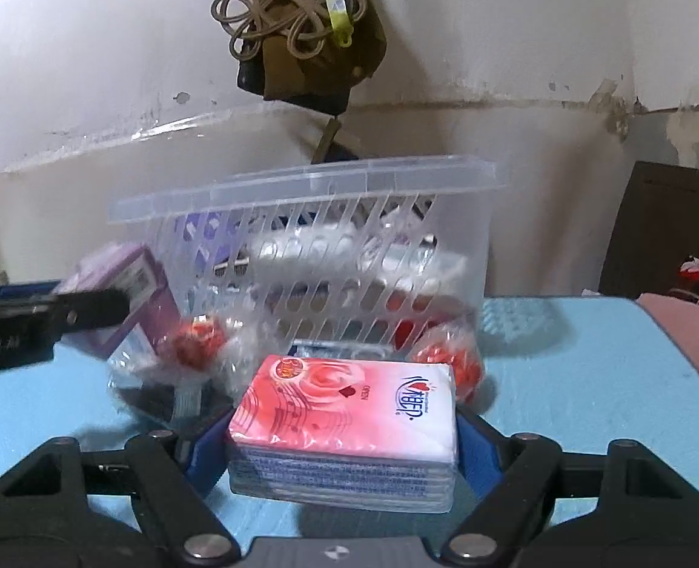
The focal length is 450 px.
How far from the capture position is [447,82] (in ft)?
3.25

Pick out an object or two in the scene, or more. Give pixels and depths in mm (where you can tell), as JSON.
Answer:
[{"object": "pink tissue pack", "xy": [343, 417], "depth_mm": 121}, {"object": "basket", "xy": [300, 192], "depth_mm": 246}, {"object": "small blue-white pack", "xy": [343, 351]}, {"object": "red sweet", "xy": [194, 343], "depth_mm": 265}]

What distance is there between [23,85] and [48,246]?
44.3cm

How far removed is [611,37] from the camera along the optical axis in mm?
972

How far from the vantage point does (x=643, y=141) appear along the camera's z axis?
3.345ft

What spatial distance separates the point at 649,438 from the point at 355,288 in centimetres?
19.0

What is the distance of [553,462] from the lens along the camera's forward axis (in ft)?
0.26

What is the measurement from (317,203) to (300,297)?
0.208 ft

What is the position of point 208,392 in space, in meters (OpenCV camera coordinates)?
(-0.081, 0.062, 0.245)

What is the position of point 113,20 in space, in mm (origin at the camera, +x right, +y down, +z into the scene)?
(-571, -655, 858)

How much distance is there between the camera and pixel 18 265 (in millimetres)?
979

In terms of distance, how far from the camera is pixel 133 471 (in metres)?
0.08

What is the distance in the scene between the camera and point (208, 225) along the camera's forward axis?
275 mm

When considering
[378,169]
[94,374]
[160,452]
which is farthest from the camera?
[94,374]

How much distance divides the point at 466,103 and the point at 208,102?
0.61m

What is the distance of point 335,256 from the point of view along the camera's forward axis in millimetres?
269

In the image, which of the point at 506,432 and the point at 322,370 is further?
the point at 506,432

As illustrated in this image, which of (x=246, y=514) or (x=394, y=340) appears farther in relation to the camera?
(x=394, y=340)
